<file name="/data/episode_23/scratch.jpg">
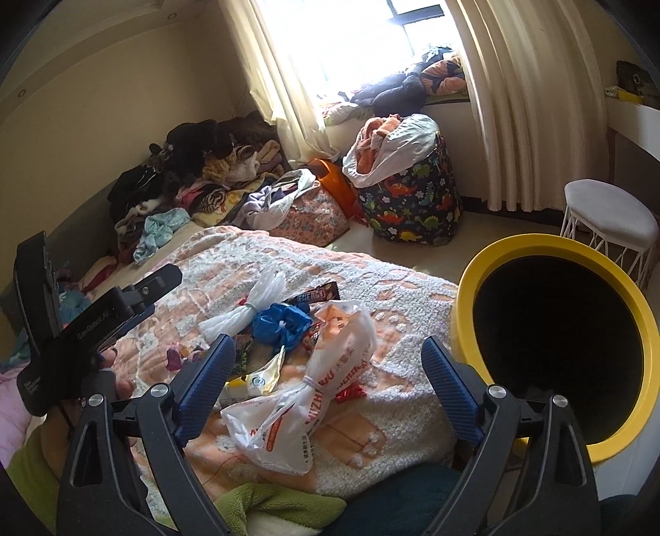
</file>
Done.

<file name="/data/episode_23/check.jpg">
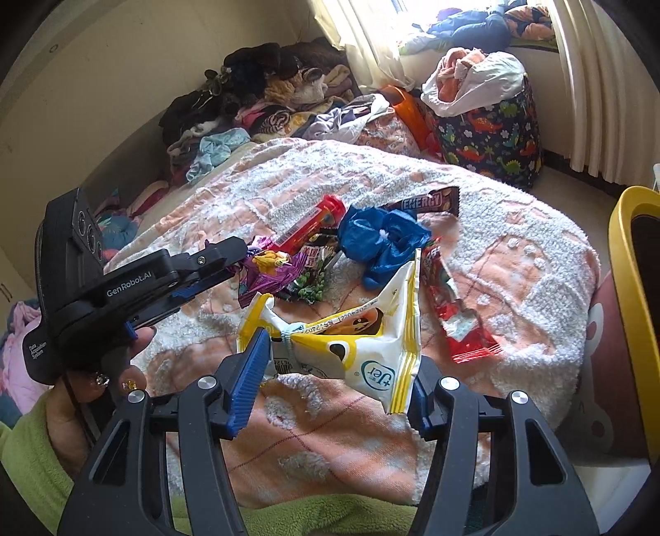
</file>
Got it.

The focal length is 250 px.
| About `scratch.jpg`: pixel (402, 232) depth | 118 centimeters |
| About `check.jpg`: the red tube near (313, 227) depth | 24 centimeters |
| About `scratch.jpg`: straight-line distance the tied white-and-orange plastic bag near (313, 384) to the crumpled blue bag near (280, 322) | 12 centimeters |
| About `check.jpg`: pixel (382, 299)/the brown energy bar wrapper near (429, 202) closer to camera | Pixel (382, 299) |
